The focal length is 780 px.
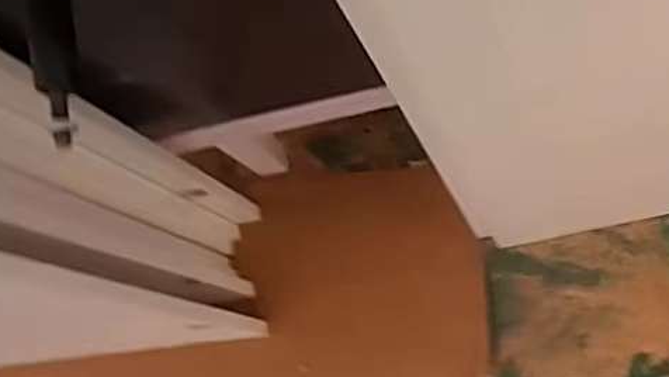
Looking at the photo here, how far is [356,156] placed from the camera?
1.11m

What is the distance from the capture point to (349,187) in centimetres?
111.9

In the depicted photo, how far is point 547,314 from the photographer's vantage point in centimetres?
93.9

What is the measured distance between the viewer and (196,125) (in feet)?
3.20

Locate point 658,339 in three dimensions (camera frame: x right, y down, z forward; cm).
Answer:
(39.1, 18.1, 90.2)

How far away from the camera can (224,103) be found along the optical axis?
1016 millimetres

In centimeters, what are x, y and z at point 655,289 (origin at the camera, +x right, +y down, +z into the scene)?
(38.9, 12.1, 91.2)

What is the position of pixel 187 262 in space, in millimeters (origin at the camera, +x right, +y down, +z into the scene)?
(-165, 85, 909)

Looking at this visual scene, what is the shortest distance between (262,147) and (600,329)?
1.595 feet

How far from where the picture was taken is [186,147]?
94.3cm

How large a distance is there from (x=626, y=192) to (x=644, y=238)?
0.21 metres

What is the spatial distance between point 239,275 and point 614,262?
1.599 feet

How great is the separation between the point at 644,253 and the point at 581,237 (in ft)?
0.26

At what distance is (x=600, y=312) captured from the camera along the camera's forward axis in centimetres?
92.1

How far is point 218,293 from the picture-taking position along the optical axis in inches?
38.58

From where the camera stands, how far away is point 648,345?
35.56 inches
